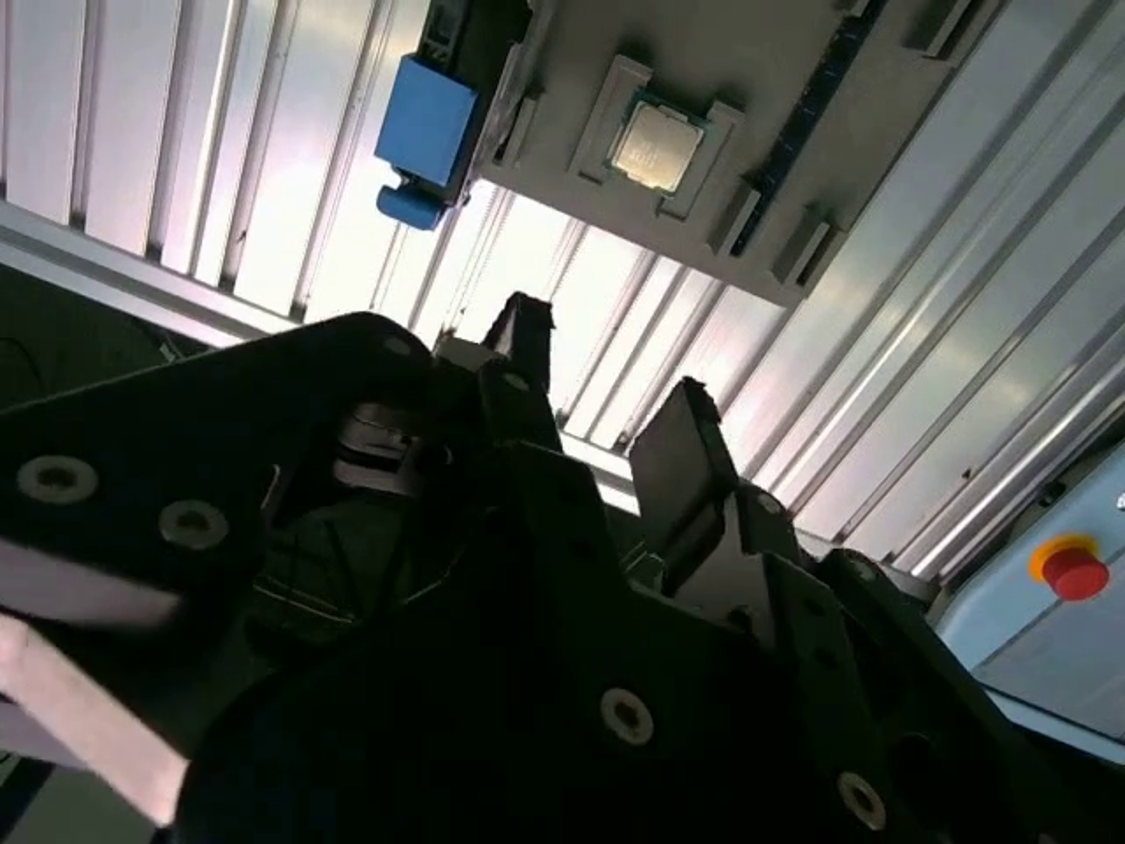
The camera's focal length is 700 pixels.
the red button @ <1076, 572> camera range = 15.0 in
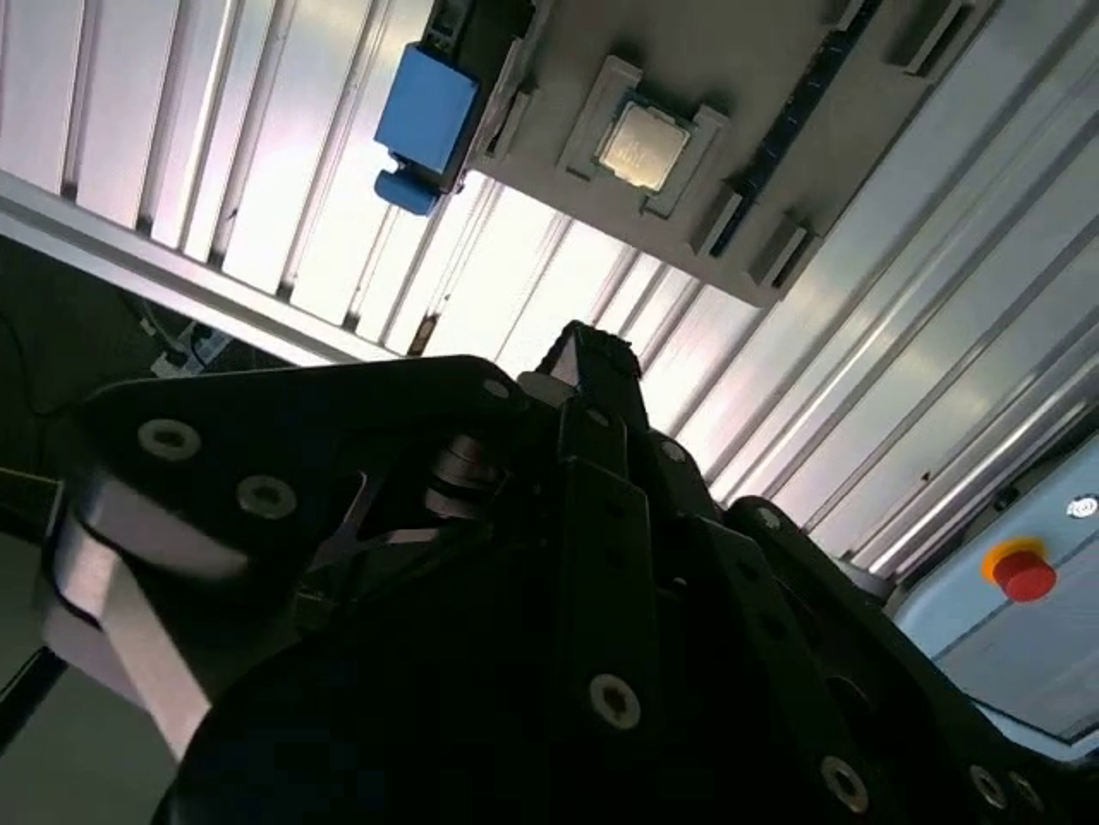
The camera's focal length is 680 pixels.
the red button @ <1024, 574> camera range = 15.2 in
